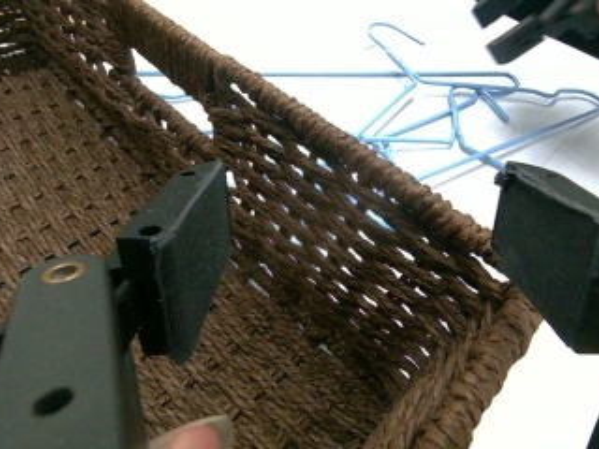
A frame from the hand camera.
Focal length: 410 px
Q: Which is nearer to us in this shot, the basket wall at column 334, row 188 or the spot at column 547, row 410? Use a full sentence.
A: Depth-wise, of the basket wall at column 334, row 188 and the spot at column 547, row 410, the nearer is the basket wall at column 334, row 188.
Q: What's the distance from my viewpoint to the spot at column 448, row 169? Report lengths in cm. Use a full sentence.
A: The z-distance from the camera to the spot at column 448, row 169 is 31.6 cm.
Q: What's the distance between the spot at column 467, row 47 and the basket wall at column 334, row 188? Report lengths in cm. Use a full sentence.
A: The segment joining the spot at column 467, row 47 and the basket wall at column 334, row 188 has a length of 40.8 cm.
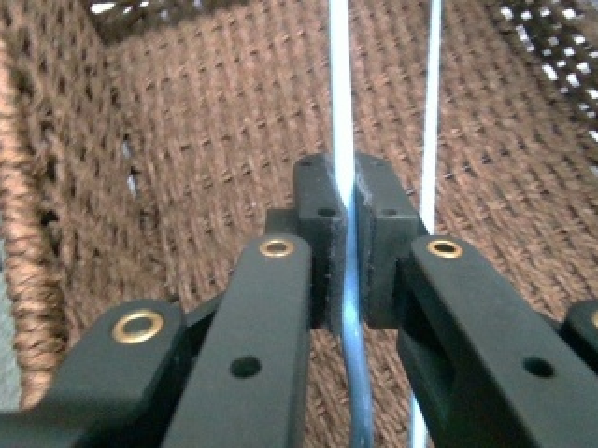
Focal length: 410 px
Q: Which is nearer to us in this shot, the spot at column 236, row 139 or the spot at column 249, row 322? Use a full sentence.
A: Depth-wise, of the spot at column 236, row 139 and the spot at column 249, row 322, the nearer is the spot at column 249, row 322.
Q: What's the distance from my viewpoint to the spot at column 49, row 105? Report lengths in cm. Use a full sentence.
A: The z-distance from the camera to the spot at column 49, row 105 is 13.0 cm.
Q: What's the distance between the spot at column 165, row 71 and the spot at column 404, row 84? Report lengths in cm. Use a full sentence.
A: The segment joining the spot at column 165, row 71 and the spot at column 404, row 84 has a length of 14.5 cm.
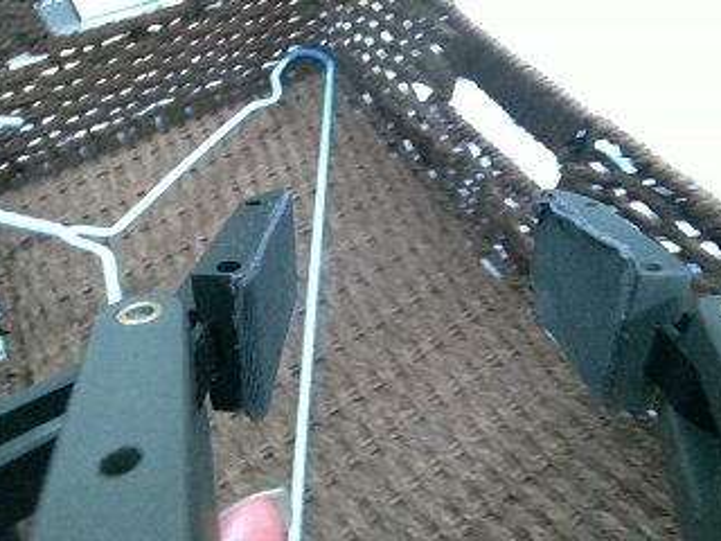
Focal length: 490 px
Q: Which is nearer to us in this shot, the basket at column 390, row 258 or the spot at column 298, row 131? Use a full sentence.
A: Depth-wise, of the basket at column 390, row 258 and the spot at column 298, row 131, the nearer is the basket at column 390, row 258.
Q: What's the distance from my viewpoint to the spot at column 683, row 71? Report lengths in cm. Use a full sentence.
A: The z-distance from the camera to the spot at column 683, row 71 is 38.6 cm.
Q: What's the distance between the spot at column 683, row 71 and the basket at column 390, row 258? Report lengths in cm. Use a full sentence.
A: The segment joining the spot at column 683, row 71 and the basket at column 390, row 258 has a length of 31.1 cm.
